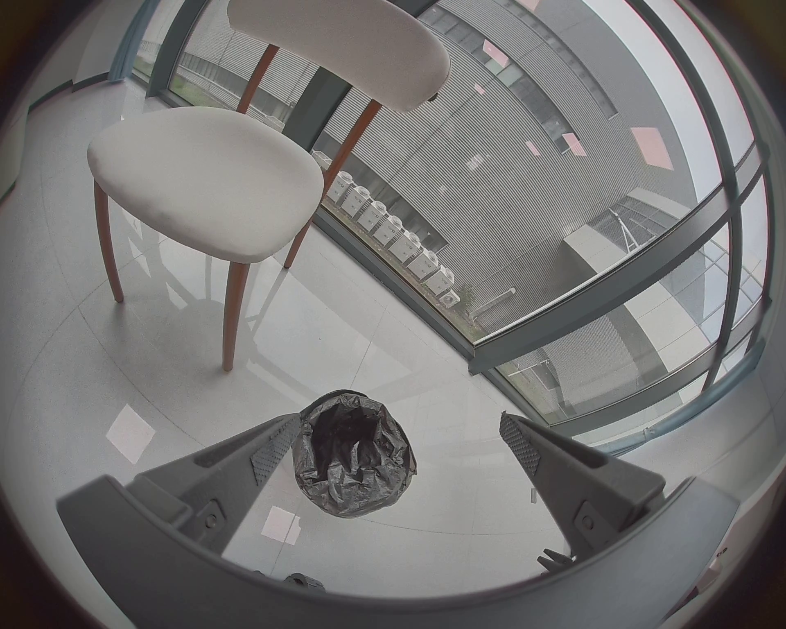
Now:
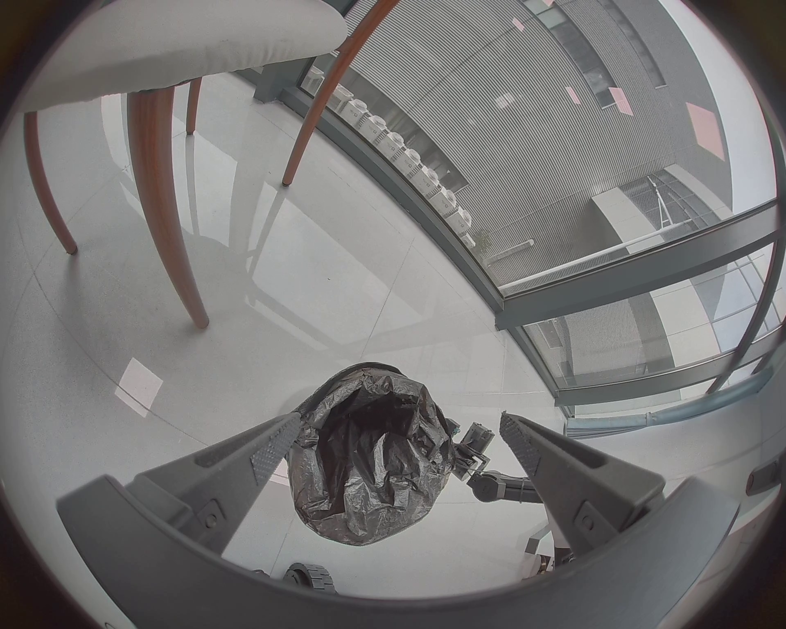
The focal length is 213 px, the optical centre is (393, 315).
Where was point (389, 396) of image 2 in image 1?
[359, 410]
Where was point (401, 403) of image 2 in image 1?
[366, 415]
